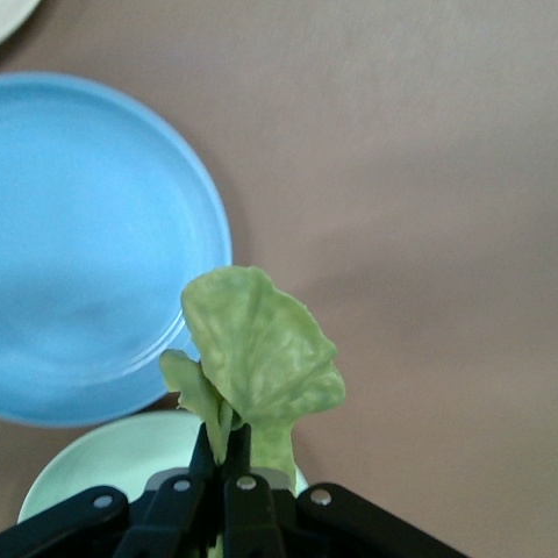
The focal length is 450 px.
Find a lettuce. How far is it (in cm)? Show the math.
Location: (258, 356)
Opposite edges: (210, 443), (290, 295)
Size in pixels = √((290 - 210)² + (443 - 295)²) = 168 px
True size ≈ 5.6 cm
Depth = focal length × true size / size in pixels = 450 × 5.6 / 168 = 15.0 cm
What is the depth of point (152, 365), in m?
0.277
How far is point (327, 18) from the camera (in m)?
0.256
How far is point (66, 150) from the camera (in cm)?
24.7
